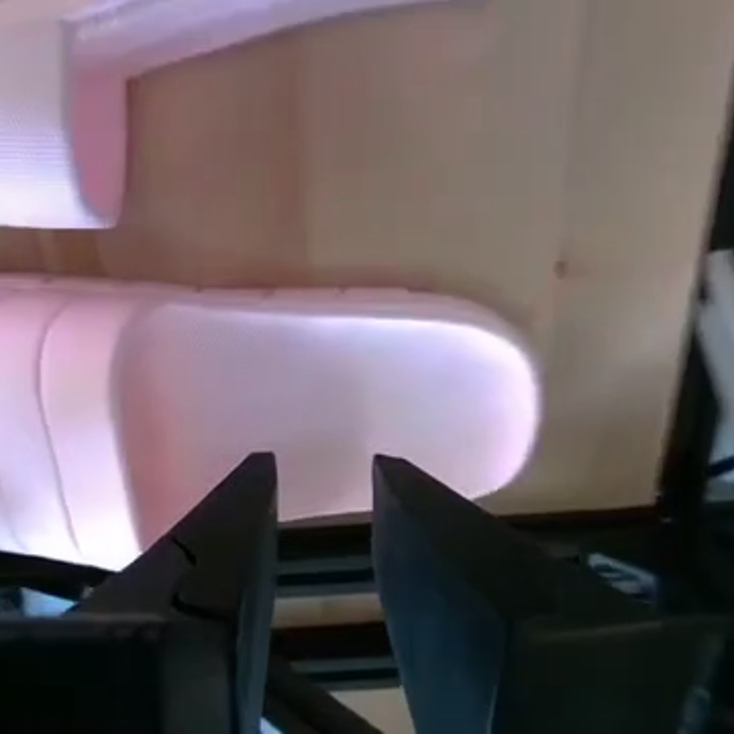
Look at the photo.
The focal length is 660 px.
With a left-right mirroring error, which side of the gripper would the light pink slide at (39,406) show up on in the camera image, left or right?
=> Right
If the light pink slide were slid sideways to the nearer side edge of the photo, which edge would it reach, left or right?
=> Left
